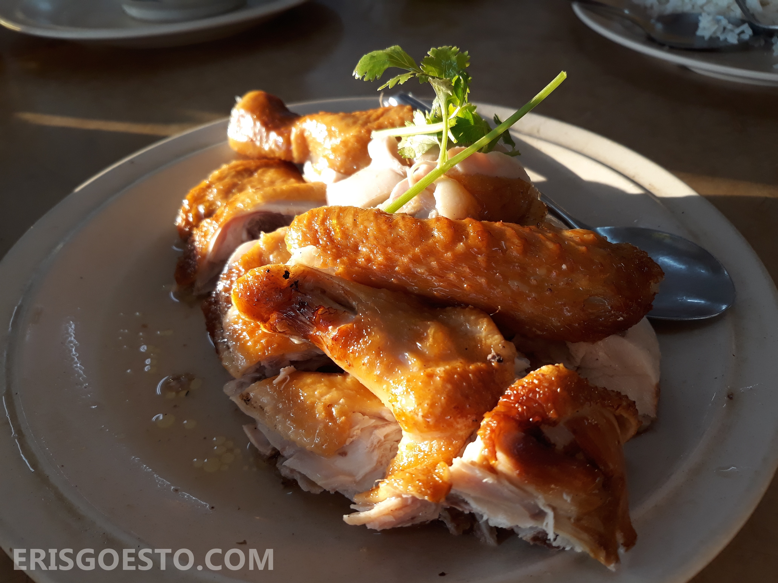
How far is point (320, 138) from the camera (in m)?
0.25
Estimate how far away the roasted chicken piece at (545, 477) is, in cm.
14.5
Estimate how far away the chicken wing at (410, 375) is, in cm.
15.9
